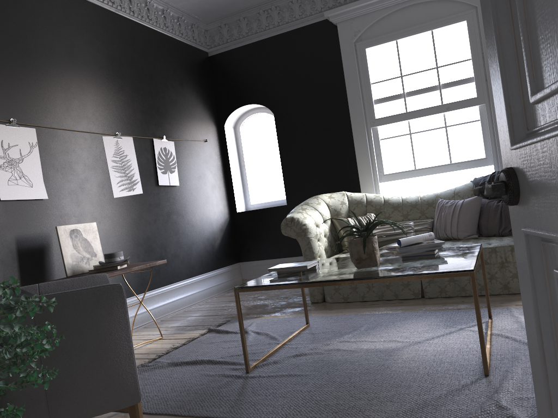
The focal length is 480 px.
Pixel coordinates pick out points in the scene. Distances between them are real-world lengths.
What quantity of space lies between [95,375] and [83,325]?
217mm

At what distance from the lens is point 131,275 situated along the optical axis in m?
5.21

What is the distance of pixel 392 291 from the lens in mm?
4661

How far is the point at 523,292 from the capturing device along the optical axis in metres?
1.02

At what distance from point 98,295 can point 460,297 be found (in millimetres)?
3331

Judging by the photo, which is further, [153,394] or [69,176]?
[69,176]

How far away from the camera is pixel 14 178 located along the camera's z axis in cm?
410

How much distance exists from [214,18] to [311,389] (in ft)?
19.3

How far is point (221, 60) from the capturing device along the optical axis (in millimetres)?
7169

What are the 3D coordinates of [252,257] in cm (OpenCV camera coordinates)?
(-39, 58, 720)

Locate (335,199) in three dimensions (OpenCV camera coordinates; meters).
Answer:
(0.67, -0.23, 5.69)

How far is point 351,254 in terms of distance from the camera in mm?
3142

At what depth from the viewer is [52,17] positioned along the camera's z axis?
4686 millimetres

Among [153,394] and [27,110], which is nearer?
[153,394]

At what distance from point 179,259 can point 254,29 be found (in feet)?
11.2

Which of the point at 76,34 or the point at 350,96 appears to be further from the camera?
the point at 350,96

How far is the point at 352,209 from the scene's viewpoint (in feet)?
18.7

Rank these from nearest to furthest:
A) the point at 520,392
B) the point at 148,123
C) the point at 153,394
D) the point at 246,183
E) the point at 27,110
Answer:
the point at 520,392 < the point at 153,394 < the point at 27,110 < the point at 148,123 < the point at 246,183

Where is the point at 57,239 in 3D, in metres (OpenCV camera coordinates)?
(-2.03, 0.19, 4.42)

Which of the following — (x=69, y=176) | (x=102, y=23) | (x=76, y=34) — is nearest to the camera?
(x=69, y=176)

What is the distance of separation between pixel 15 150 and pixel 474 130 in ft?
16.1

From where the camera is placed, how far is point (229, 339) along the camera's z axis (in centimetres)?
404

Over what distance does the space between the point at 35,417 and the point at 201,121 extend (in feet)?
17.5
